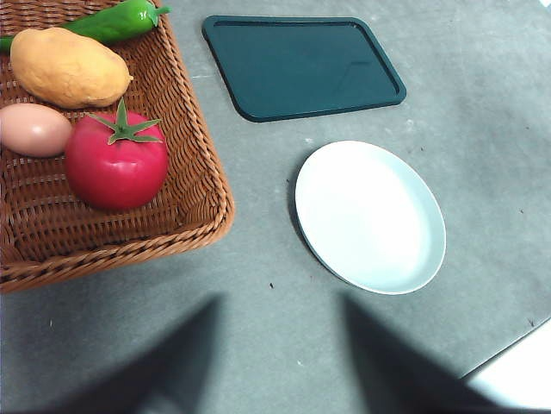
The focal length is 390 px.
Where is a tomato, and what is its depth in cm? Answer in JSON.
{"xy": [116, 161], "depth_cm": 28.7}
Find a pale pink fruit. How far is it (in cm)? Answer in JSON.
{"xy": [32, 130], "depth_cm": 31.2}
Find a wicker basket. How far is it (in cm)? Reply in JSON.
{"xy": [194, 185], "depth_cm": 34.7}
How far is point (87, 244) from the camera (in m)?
0.322
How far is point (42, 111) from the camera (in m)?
0.318
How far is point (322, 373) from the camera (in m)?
0.351
